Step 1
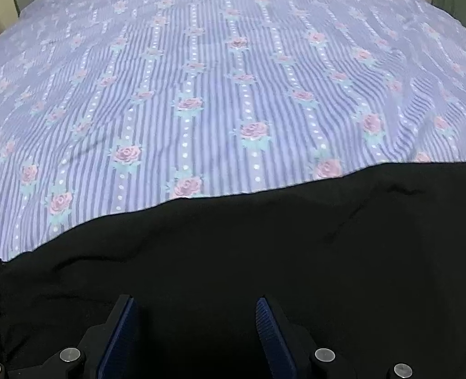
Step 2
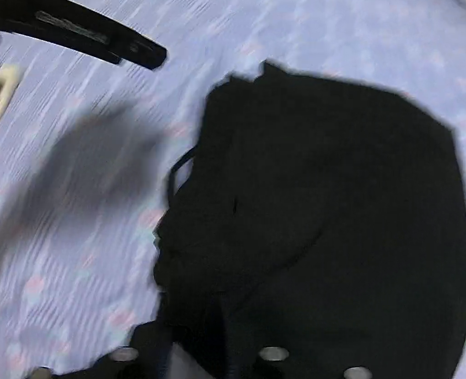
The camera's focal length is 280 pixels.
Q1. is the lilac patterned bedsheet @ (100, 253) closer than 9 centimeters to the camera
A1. Nope.

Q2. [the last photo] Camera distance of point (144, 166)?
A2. 25.1 centimeters.

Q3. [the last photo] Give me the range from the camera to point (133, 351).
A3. 7.0 centimeters.

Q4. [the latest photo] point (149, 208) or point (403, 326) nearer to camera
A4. Point (403, 326).

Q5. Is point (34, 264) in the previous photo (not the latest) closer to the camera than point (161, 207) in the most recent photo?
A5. Yep.

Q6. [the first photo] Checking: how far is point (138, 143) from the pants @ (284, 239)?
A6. 13.9 centimeters.

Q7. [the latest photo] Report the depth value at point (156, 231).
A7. 21.4 centimeters.

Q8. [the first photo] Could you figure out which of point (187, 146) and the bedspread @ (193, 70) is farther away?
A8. The bedspread @ (193, 70).

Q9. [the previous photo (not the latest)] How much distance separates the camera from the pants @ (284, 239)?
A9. 15.7 centimeters.

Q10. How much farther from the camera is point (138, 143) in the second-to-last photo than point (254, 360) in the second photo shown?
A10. 14.9 centimeters.

